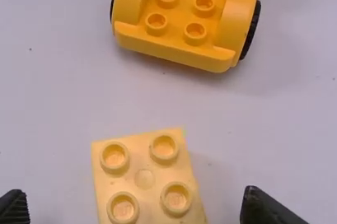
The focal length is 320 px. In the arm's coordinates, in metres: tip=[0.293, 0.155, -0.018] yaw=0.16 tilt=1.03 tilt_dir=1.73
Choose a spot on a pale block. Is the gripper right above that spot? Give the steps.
Pale block: at (146, 178)
Going straight down, the gripper lands at: (133, 206)
Gap right in the image ≈ 0.003 m
Gap up in the image ≈ 0.009 m
Image right, in the arm's axes = (cos(yaw), sin(yaw)) = (cos(0.16), sin(0.16)) = (0.987, 0.159)
Image up, in the arm's axes = (-sin(yaw), cos(yaw)) = (-0.159, 0.987)
Move = gap right × image right + gap up × image up = 0.003 × (0.987, 0.159) + 0.009 × (-0.159, 0.987) = (0.002, 0.009) m
Goal = tip + move = (0.293, 0.155) + (0.002, 0.009) = (0.295, 0.164) m
Distance to move = √(0.002² + 0.009²) = 0.009 m
Lined up (within 0.02 m)? 0.009 < 0.02, so yes
